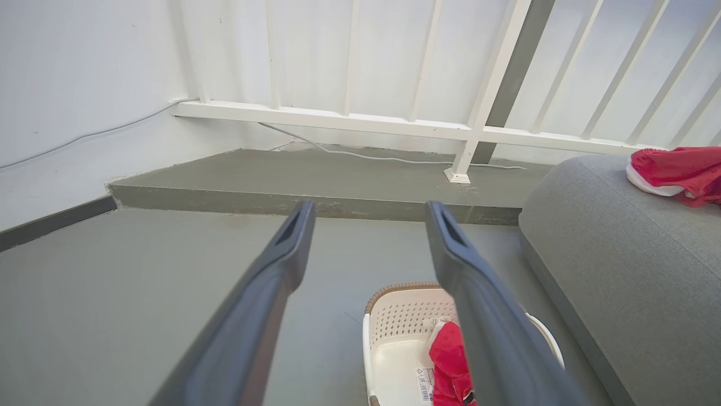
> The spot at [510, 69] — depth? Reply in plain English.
From where the picture was taken, the spot at [510, 69] is about 35.3 inches away.
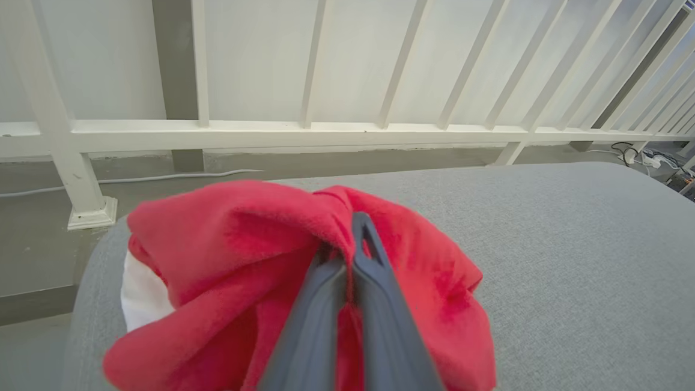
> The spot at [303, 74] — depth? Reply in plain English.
From where the picture was taken, the spot at [303, 74] is about 29.7 inches away.
